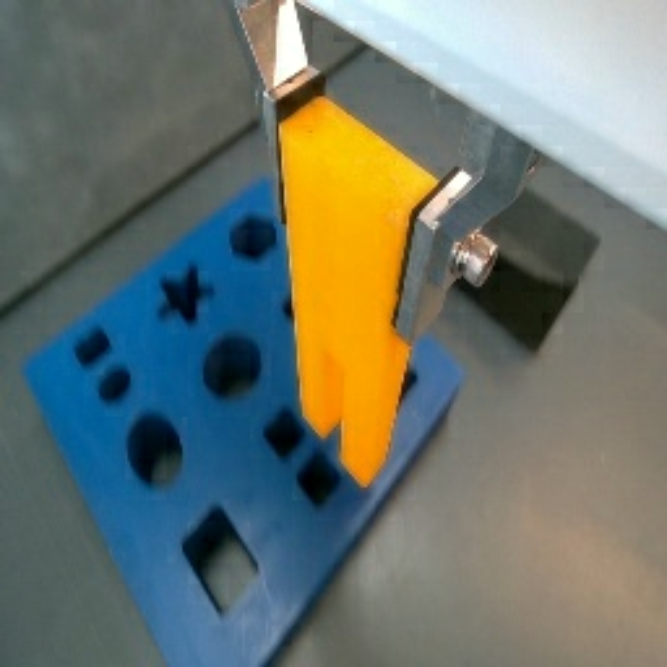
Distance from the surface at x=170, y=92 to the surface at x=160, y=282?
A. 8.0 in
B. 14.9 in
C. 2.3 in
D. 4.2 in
A.
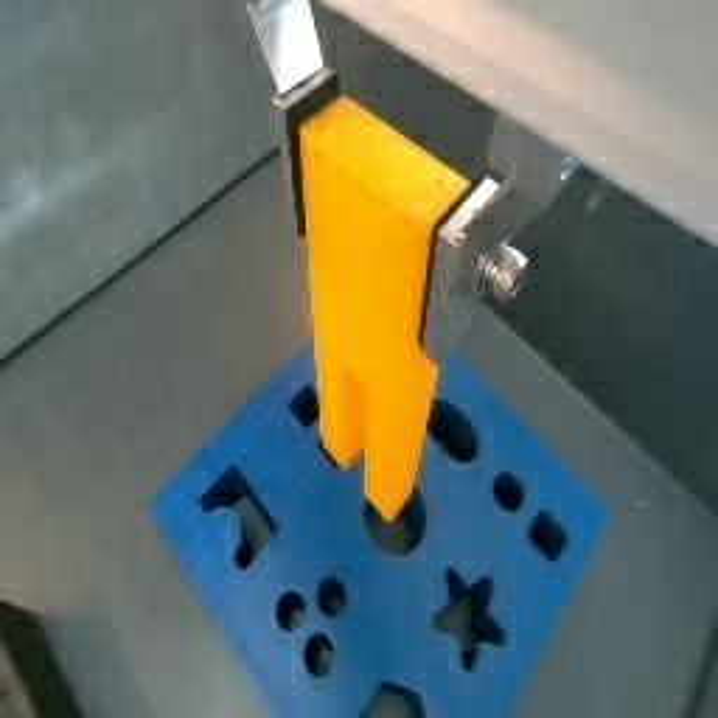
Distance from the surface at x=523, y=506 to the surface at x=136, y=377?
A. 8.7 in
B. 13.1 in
B.
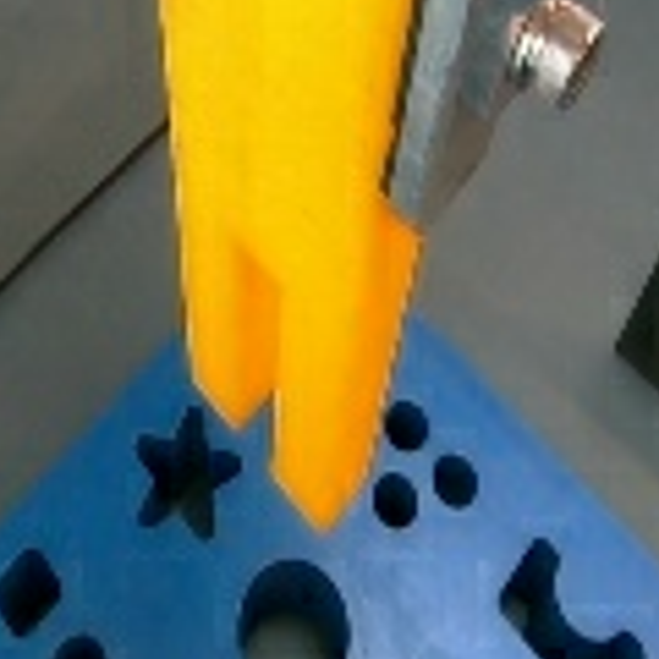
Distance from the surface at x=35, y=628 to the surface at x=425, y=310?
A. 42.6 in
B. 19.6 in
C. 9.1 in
C.
